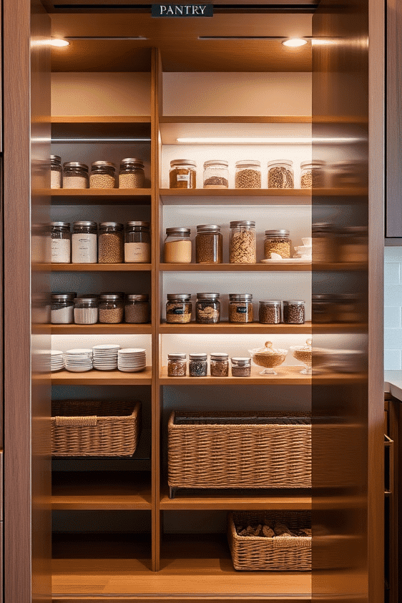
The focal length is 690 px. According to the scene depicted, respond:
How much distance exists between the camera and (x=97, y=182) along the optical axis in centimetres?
267

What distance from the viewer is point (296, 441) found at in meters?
2.64

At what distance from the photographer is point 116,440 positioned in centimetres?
263

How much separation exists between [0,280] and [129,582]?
1228 mm

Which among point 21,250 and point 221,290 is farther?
point 221,290

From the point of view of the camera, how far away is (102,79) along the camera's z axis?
292 centimetres

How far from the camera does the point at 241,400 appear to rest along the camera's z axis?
299 cm

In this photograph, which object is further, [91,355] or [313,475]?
[91,355]

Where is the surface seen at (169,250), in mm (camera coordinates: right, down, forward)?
(-126, -198, 2718)

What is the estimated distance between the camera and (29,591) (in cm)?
185

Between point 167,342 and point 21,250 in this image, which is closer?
point 21,250

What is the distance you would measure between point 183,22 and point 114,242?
2.95 feet

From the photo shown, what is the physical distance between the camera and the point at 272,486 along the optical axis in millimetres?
2626

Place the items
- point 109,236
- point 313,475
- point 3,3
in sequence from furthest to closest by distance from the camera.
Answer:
point 109,236, point 313,475, point 3,3

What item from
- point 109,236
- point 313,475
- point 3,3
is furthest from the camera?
point 109,236

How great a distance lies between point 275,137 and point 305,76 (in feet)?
0.97

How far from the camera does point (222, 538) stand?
2.91 metres

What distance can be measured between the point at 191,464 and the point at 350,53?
1.56m

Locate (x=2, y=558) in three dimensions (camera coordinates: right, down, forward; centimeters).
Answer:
(-54, 69, 184)

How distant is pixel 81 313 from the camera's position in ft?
8.78

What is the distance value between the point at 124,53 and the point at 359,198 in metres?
1.30

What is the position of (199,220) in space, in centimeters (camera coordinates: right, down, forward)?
(-1, -34, 297)

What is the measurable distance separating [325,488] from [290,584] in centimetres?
58
